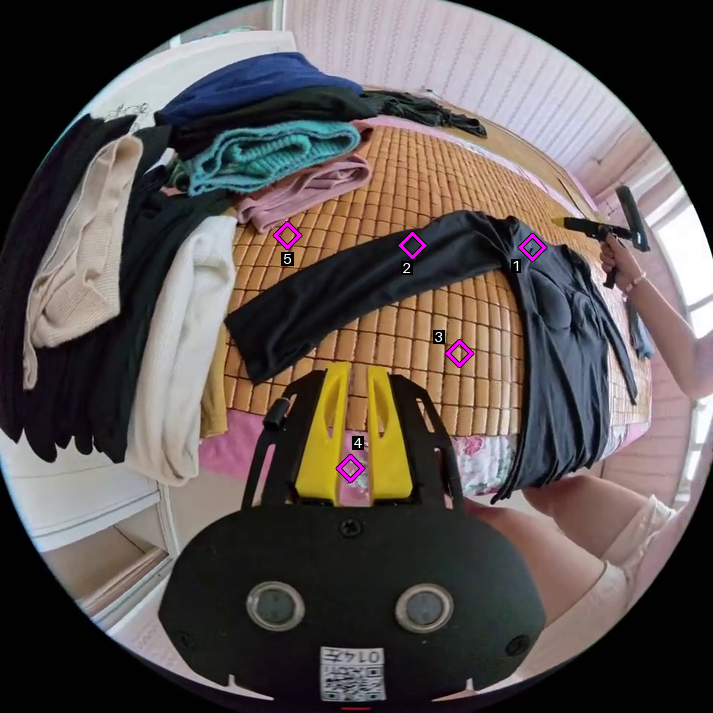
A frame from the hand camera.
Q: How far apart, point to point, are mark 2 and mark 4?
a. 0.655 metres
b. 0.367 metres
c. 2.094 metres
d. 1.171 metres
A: b
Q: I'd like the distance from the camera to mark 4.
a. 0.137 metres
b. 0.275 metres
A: b
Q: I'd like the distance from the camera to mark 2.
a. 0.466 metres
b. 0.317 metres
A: b
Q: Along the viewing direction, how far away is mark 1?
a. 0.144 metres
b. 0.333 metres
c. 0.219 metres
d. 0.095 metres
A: b
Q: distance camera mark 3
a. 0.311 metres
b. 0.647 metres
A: a
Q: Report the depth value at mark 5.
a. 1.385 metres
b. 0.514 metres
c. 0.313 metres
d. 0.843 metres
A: c
